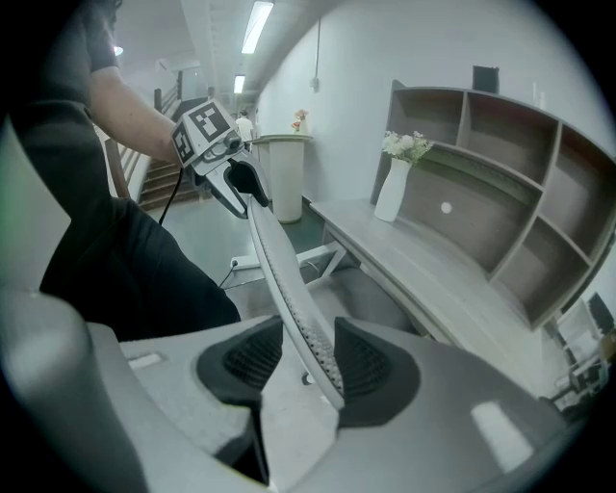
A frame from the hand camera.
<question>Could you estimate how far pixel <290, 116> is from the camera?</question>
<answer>~159.3 cm</answer>
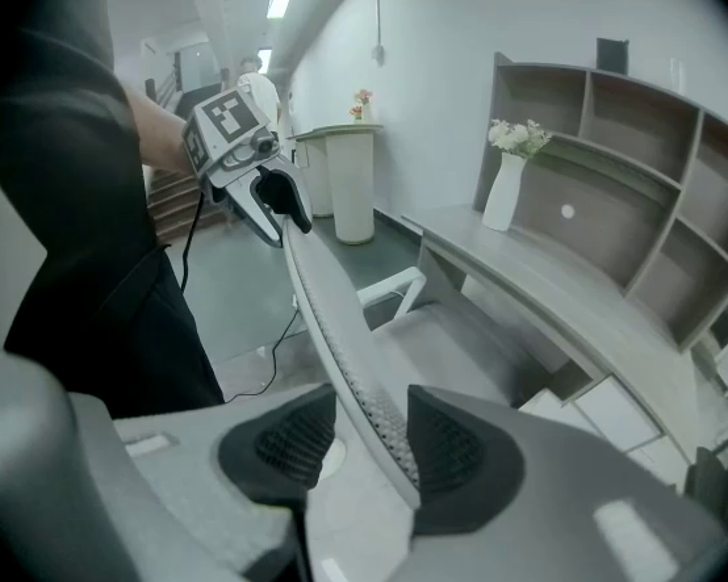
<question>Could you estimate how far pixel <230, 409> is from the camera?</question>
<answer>~6.6 cm</answer>
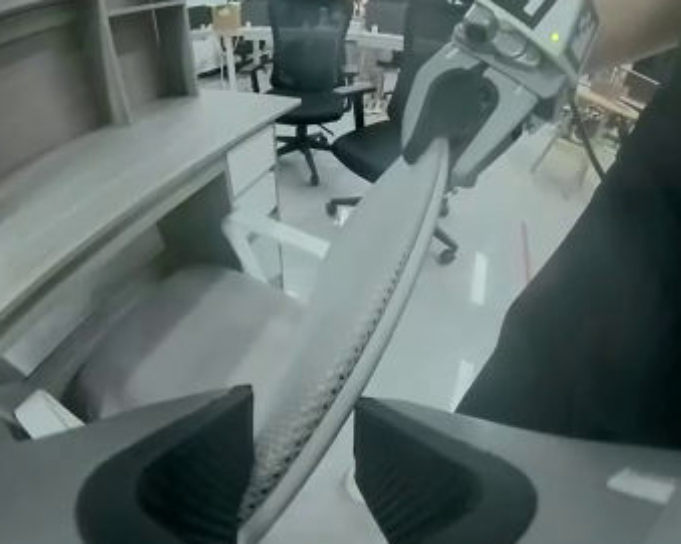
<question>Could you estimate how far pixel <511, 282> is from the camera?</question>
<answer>~138.4 cm</answer>
